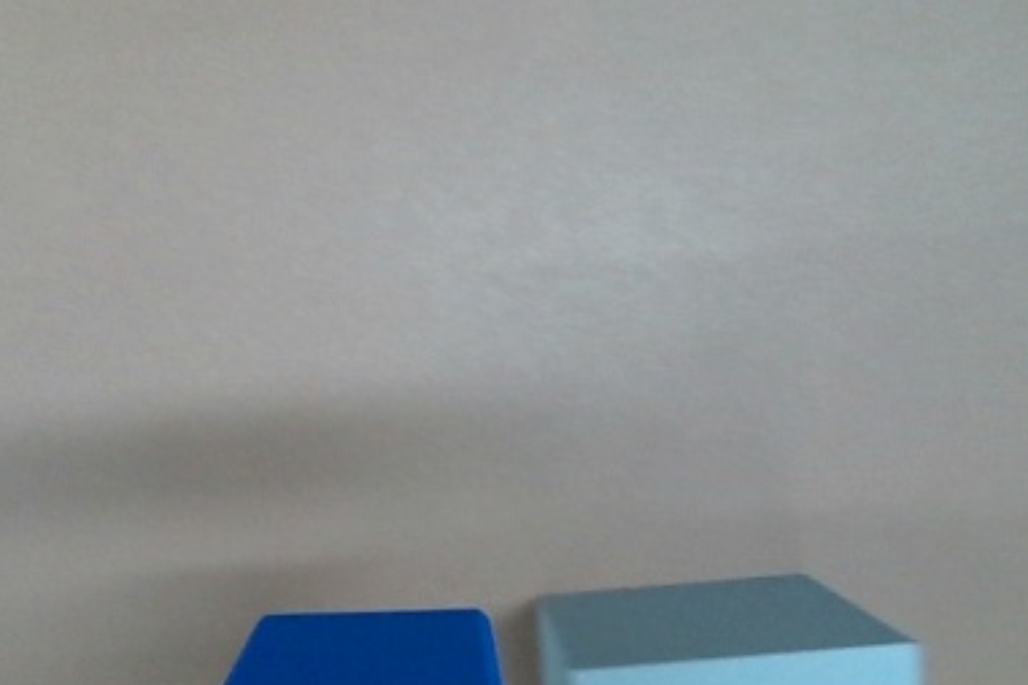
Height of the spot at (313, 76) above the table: 0.0 centimeters
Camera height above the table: 33.7 centimeters
